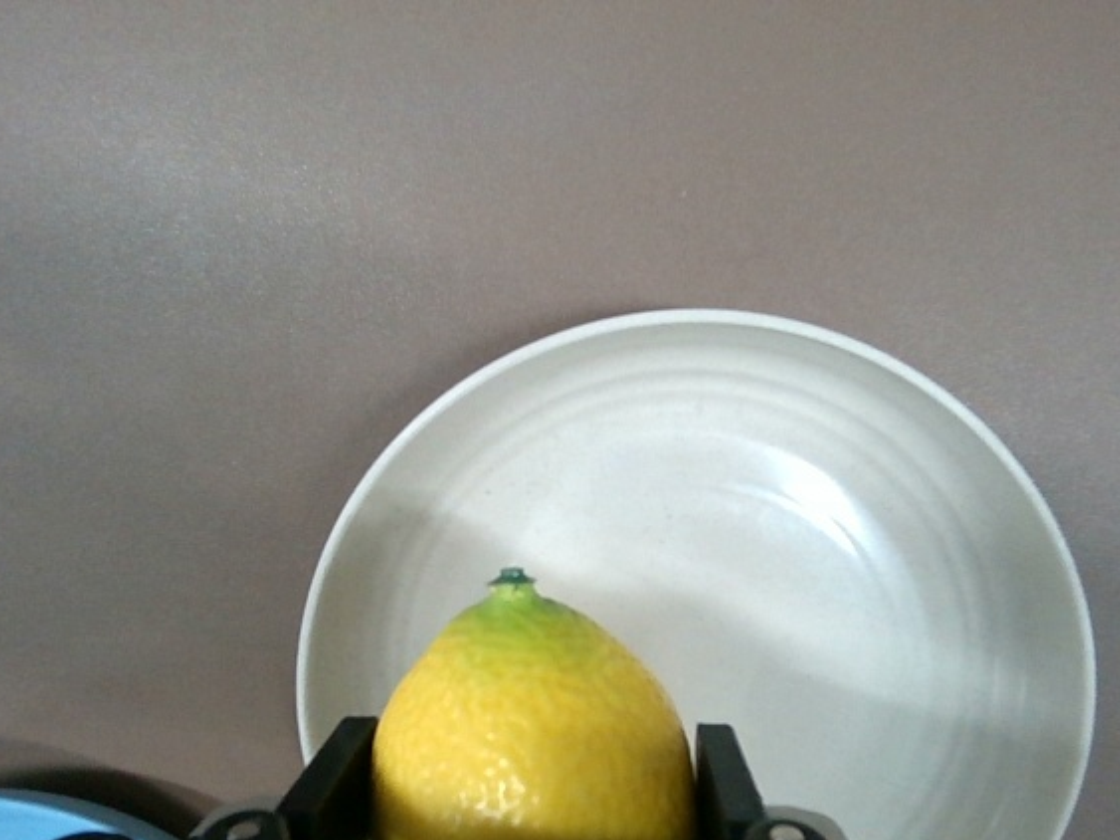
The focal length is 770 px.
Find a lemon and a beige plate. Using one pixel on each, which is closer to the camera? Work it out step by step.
Lemon: at (534, 767), depth ≈ 12.3 cm
Beige plate: at (838, 518), depth ≈ 20.2 cm
Depths: 12.3 < 20.2
Closer to the camera: lemon
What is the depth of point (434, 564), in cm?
20.4
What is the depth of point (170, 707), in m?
0.225
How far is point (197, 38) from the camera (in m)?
0.196
